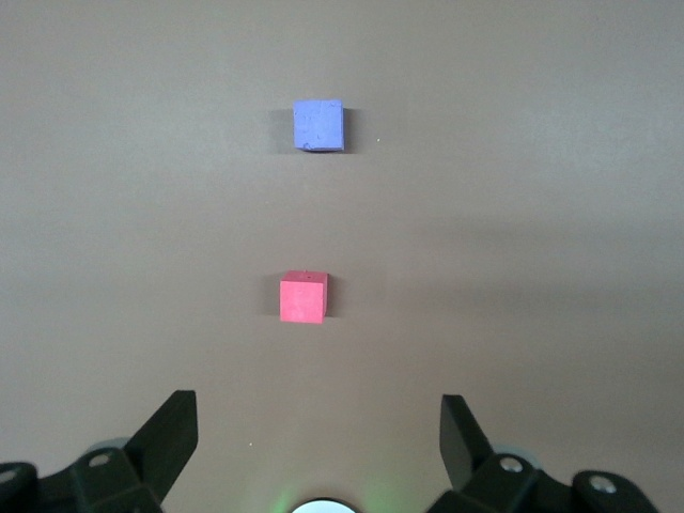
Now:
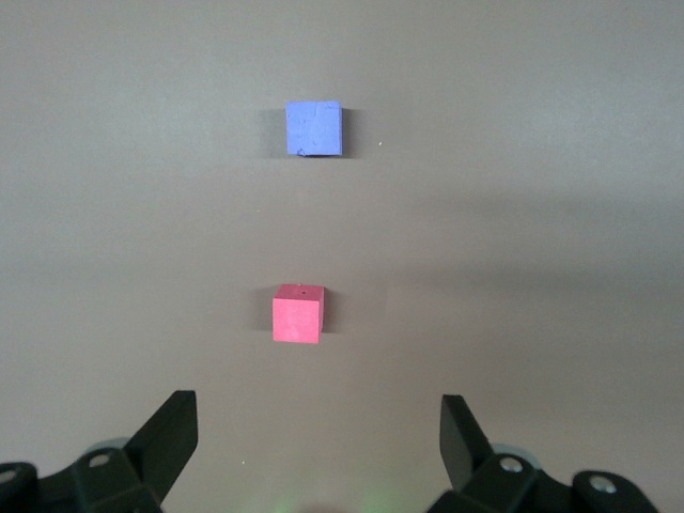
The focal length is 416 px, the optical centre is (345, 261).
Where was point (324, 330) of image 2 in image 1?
[328, 314]
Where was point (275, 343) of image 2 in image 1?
[281, 323]
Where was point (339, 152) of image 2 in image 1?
[341, 145]
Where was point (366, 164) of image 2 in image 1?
[365, 158]
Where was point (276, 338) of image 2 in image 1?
[282, 318]
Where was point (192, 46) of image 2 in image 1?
[209, 53]
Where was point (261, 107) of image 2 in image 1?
[270, 107]
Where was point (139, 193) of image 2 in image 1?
[158, 187]
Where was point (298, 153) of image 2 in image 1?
[304, 147]
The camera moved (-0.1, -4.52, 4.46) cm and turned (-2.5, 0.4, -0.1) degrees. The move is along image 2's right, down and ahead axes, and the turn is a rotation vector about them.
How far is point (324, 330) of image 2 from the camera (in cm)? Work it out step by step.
Match in image 1: (328, 314)
Lens distortion: small
Without the rotation = (328, 314) rotated by (2.5, -0.4, 0.1) degrees = (325, 296)
Shift in y = 296 − 330 = -34 px
Pixels from centre = 296 − 261 = 35 px
Depth = (focal length × move down − pixels from centre × move ahead) ÷ shift = (416 × (-4.52) − 35 × 4.46) ÷ (-34) = (-1880.32 − 156.1) ÷ (-34) = -2036.42 ÷ (-34) = 59.9 cm
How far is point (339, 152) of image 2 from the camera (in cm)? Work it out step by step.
Match in image 1: (341, 145)
Lens distortion: small
Without the rotation = (341, 145) rotated by (2.5, -0.4, 0.1) degrees = (338, 125)
Shift in y = 125 − 152 = -27 px
Pixels from centre = 125 − 261 = -136 px
Depth = (focal length × move down − pixels from centre × move ahead) ÷ shift = (416 × (-4.52) − (-136) × 4.46) ÷ (-27) = (-1880.32 − (-606.56)) ÷ (-27) = -1273.76 ÷ (-27) = 47.2 cm
